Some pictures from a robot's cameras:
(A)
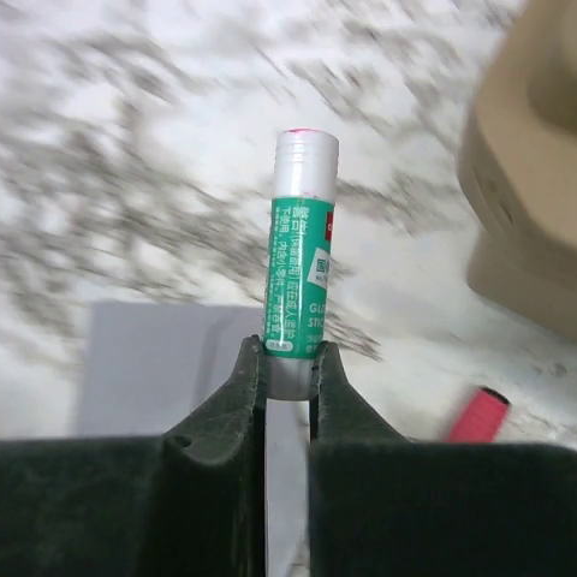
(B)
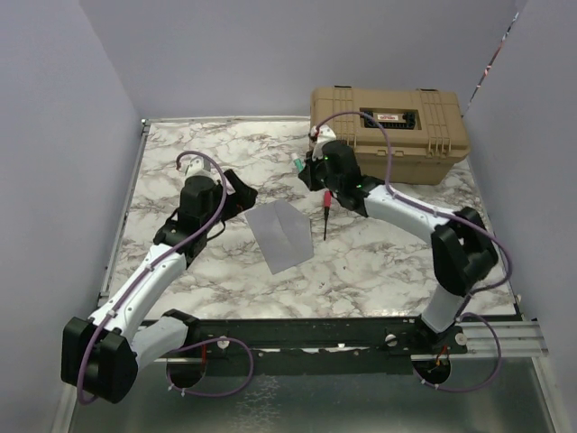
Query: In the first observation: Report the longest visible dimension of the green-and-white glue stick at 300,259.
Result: 2.8 inches
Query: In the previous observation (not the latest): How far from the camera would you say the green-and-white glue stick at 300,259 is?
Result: 5.2 inches
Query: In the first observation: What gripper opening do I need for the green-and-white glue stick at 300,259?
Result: 0.7 inches
